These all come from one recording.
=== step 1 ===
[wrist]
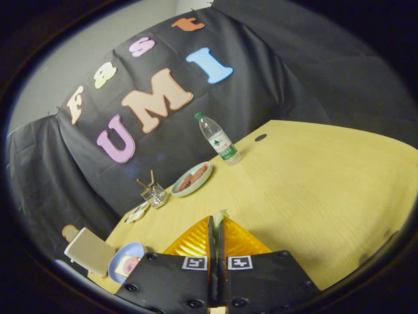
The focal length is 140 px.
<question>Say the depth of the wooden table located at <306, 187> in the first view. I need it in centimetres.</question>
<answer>The camera's distance to the wooden table located at <306, 187> in the first view comes out to 20.2 centimetres.</answer>
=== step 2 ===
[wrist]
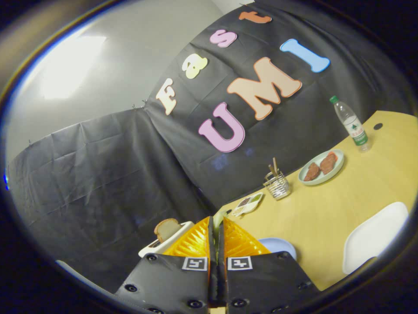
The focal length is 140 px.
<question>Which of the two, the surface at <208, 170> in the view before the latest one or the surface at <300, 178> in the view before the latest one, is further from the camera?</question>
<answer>Seen from the camera, of the surface at <208, 170> in the view before the latest one and the surface at <300, 178> in the view before the latest one the further one is the surface at <208, 170> in the view before the latest one.</answer>
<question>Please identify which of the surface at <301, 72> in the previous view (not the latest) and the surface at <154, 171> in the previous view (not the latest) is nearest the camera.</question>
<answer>Depth-wise, of the surface at <301, 72> in the previous view (not the latest) and the surface at <154, 171> in the previous view (not the latest), the nearer is the surface at <301, 72> in the previous view (not the latest).</answer>
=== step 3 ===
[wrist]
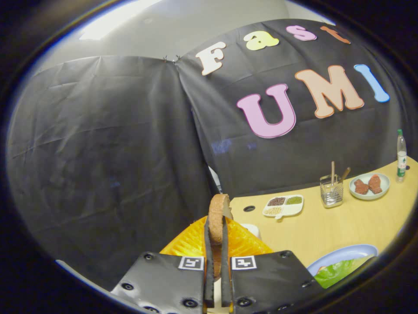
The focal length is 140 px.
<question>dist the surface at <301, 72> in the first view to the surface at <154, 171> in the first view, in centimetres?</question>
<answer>Taking depth into account, the surface at <301, 72> in the first view and the surface at <154, 171> in the first view are 112.5 centimetres apart.</answer>
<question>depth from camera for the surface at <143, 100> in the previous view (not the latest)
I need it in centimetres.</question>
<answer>The surface at <143, 100> in the previous view (not the latest) sits 141.3 centimetres from the camera.</answer>
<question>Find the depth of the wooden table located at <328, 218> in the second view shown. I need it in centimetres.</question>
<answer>From where the picture was taken, the wooden table located at <328, 218> in the second view shown is about 21.6 centimetres away.</answer>
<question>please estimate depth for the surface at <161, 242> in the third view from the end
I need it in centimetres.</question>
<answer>Along the camera's viewing axis, the surface at <161, 242> in the third view from the end is 31.4 centimetres out.</answer>
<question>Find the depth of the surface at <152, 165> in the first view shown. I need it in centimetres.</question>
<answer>The estimated depth of the surface at <152, 165> in the first view shown from the camera is 86.1 centimetres.</answer>
